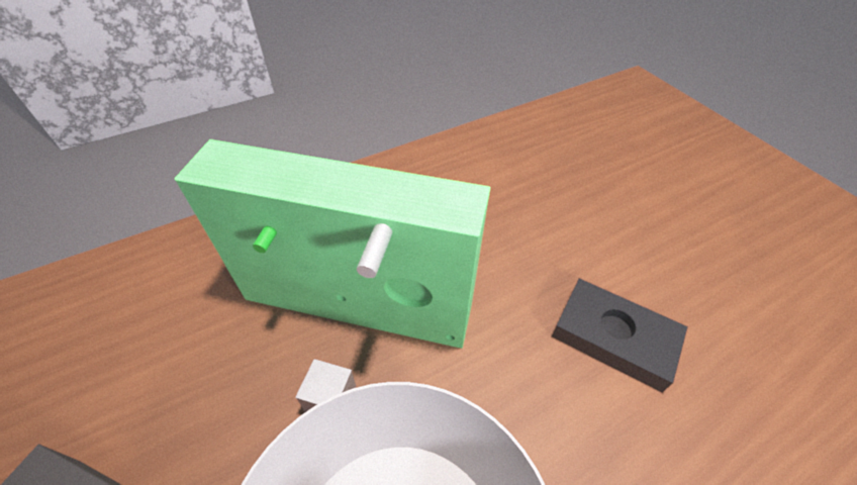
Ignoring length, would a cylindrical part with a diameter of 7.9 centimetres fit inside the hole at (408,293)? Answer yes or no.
no
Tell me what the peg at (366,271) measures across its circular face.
1.2 centimetres
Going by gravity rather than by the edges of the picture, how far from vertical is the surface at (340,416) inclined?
12°
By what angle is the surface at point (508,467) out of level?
78°
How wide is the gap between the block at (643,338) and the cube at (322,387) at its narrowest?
16.5 centimetres
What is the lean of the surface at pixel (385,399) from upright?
12°
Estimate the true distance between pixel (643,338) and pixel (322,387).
24.9 centimetres
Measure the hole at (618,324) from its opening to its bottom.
1.1 centimetres
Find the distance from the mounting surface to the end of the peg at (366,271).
3.2 centimetres
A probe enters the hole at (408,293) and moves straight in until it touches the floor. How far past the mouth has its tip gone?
0.7 centimetres
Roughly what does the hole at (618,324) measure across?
2.8 centimetres
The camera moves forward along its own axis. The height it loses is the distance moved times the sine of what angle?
50°
